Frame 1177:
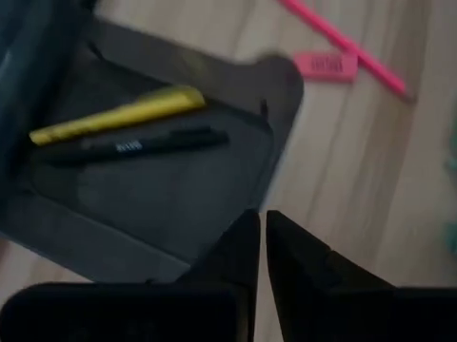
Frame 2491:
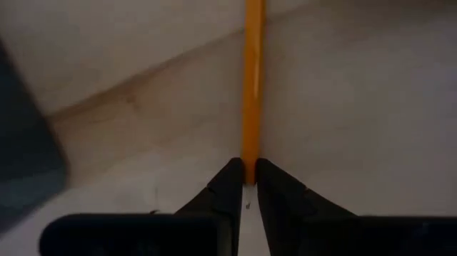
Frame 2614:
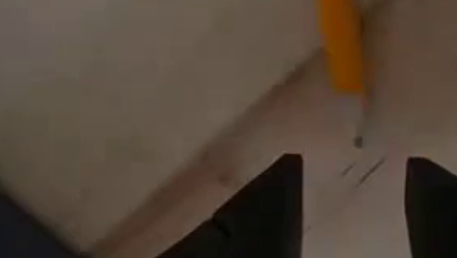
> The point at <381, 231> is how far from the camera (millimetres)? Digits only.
132
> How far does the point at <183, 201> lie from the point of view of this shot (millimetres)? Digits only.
142
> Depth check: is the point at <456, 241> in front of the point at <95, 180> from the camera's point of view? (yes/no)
yes
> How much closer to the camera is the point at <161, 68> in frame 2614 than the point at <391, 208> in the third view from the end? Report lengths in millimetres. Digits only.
83
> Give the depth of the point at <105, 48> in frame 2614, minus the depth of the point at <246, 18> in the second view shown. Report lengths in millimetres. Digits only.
32
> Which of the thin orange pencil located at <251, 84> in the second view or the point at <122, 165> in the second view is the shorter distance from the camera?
thin orange pencil located at <251, 84> in the second view
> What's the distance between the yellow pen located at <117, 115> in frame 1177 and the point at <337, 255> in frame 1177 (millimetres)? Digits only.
207
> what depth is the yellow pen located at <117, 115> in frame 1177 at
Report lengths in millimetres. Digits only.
236
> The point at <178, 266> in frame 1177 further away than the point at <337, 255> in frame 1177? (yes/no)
yes
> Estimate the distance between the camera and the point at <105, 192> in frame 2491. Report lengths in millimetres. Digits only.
130
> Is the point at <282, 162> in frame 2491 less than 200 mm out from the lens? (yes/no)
yes
